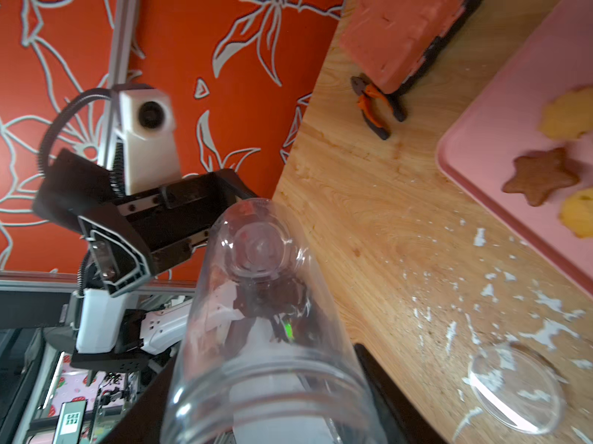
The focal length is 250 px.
[request] Along the viewing direction, how far away is the point at (x=444, y=196)? Tell me briefly.
[reply] About 34.0 cm.
[request] Along the viewing direction, how far away is the point at (x=142, y=338)? Tell me briefly.
[reply] About 41.2 cm.
[request] Along the viewing direction, how far away is the point at (x=500, y=183)? Tell me briefly.
[reply] About 29.2 cm.
